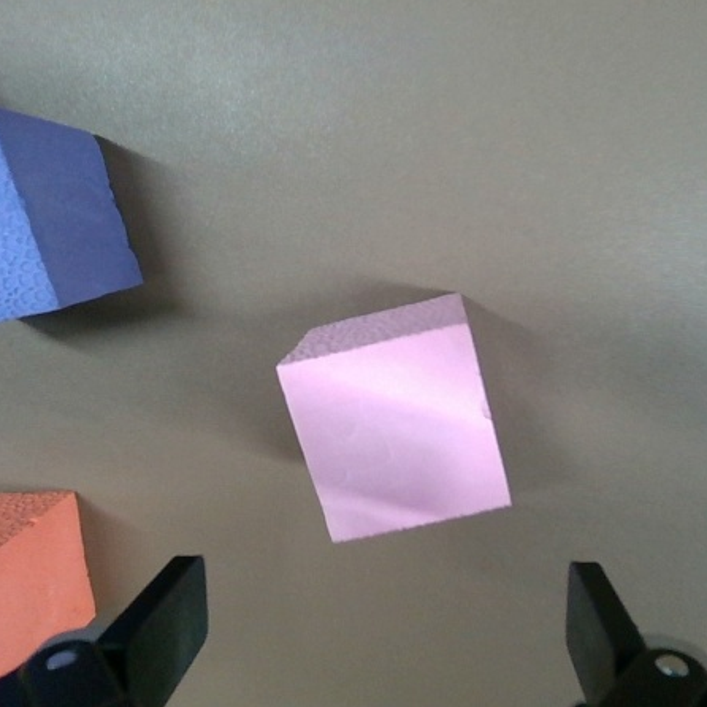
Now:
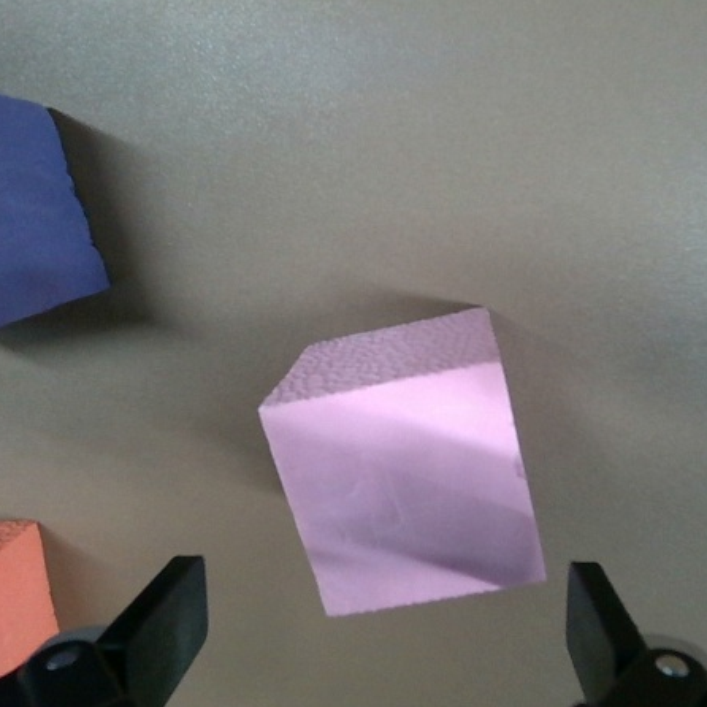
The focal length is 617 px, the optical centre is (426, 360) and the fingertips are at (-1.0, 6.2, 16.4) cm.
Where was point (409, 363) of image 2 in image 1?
[396, 330]
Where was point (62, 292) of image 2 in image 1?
[109, 284]
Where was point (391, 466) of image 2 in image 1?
[382, 412]
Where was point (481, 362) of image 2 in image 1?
[453, 324]
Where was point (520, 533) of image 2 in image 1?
[488, 465]
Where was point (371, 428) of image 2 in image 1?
[366, 381]
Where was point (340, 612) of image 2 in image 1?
[343, 538]
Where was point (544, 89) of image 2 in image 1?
[501, 113]
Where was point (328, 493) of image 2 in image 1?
[333, 436]
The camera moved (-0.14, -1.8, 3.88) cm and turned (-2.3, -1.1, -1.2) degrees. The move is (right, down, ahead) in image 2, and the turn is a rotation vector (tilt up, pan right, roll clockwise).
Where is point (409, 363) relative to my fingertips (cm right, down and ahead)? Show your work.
In image 1: (396, 330)
Lens distortion: small
Without the rotation = (396, 330) rotated by (2.3, 1.1, 1.2) degrees = (409, 305)
Disparity in y = 305 - 363 = -58 px
Pixels from centre = 305 - 360 = -55 px
Depth = (focal length * move down - pixels from centre * move ahead) / disparity = (617 * (-1.8) - (-55) * 3.88) / (-58) = (-1110.6 - (-213.4)) / (-58) = -897.2 / (-58) = 15.5 cm
Right of the camera = (x - centre x) * depth / focal length = (409 - 426) * 15.5 / 617 = -0.4 cm
Down from the camera = (y - centre y) * depth / focal length = (363 - 360) * 15.5 / 617 = 0.1 cm
From the fingertips = (right, down, depth) - fingertips = (-0.4, 0.1, 15.5) - (-1.0, 6.2, 16.4) = (0.6, -6.1, -0.9) cm
Between the fingers? no
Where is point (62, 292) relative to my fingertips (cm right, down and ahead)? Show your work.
In image 1: (109, 284)
Lens distortion: small
Without the rotation = (109, 284) rotated by (2.3, 1.1, 1.2) degrees = (124, 253)
Disparity in x = 124 - 62 = 62 px
Pixels from centre = 124 - 426 = -302 px
Depth = (focal length * move right - pixels from centre * move ahead) / disparity = (617 * (-0.14) - (-302) * 3.88) / 62 = (-86.38 - (-1171.76)) / 62 = 1085.38 / 62 = 17.5 cm
Right of the camera = (x - centre x) * depth / focal length = (62 - 426) * 17.5 / 617 = -10.3 cm
Down from the camera = (y - centre y) * depth / focal length = (292 - 360) * 17.5 / 617 = -1.9 cm
From the fingertips = (right, down, depth) - fingertips = (-10.3, -1.9, 17.5) - (-1.0, 6.2, 16.4) = (-9.3, -8.1, 1.1) cm
Between the fingers? no
